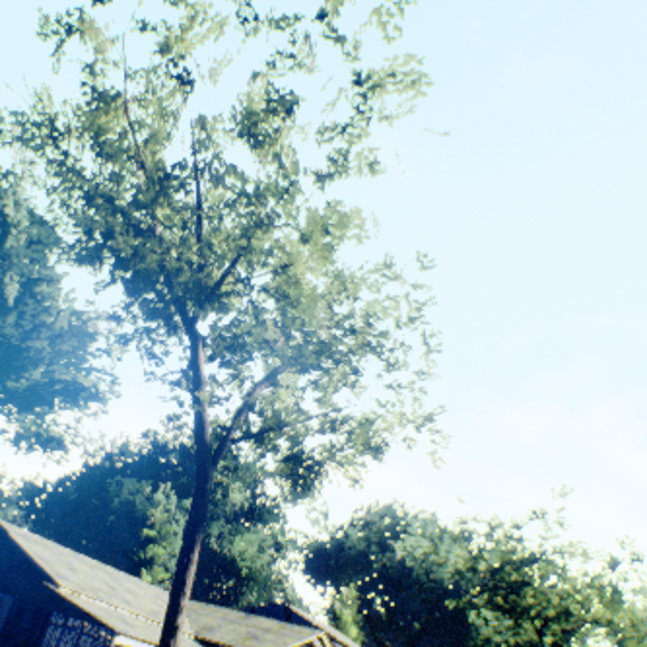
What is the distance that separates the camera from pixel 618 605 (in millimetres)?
75416

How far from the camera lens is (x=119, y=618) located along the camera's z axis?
24.9 metres

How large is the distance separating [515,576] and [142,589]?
111ft

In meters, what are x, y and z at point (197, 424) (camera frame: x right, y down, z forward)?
(-4.04, 3.20, 18.89)

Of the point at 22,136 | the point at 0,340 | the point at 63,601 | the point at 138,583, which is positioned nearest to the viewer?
the point at 63,601

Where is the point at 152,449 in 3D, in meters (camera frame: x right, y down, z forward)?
(-21.06, 15.49, 72.36)

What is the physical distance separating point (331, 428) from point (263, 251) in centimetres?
720

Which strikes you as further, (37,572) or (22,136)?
(22,136)

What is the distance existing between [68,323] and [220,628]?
3130cm

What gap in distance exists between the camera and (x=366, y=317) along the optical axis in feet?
74.9

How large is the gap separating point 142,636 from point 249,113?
20.1m

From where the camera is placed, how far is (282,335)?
2305 centimetres

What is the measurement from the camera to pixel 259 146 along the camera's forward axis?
17427 millimetres

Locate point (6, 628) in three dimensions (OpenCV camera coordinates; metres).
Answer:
(-13.87, 13.41, 24.41)

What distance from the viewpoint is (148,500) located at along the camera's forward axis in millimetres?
66873

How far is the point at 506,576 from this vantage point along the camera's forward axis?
5299 cm

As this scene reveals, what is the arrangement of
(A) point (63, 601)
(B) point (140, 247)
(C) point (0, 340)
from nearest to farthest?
(B) point (140, 247), (A) point (63, 601), (C) point (0, 340)

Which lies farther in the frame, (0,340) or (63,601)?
(0,340)

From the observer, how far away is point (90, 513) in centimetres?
6266

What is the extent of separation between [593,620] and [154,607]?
36000 millimetres

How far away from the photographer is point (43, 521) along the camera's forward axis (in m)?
62.9

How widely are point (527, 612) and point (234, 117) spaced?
50521mm

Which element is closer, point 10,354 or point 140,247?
point 140,247
